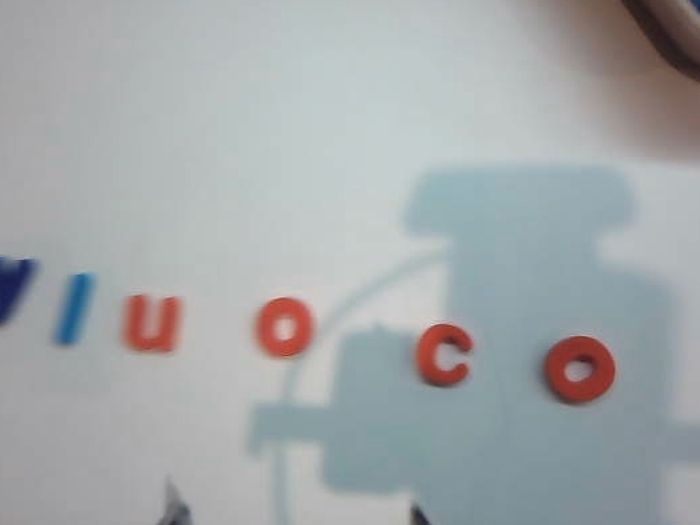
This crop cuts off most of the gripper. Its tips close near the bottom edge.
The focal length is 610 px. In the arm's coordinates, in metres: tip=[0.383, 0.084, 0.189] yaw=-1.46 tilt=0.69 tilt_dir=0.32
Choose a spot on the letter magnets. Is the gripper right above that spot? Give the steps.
Letter magnets: pixel (287, 326)
Spot straight below the gripper: (397, 420)
Gap right in the picture ~ -0.048 m
Gap up in the picture ~ 0.038 m
Picture right, in the arm's axes = (cos(yaw), sin(yaw)) = (cos(-1.46), sin(-1.46)) = (0.111, -0.994)
Picture up, in the arm's axes = (-sin(yaw), cos(yaw)) = (0.994, 0.111)
Move = gap right * picture right + gap up * picture up = -0.048 * (0.111, -0.994) + 0.038 * (0.994, 0.111) = (0.032, 0.052) m
Goal = tip + move = (0.383, 0.084) + (0.032, 0.052) = (0.415, 0.136) m
Distance to move = sqrt(0.032**2 + 0.052**2) = 0.061 m
Lined up (within 0.02 m)? 0.061 >= 0.02, so no
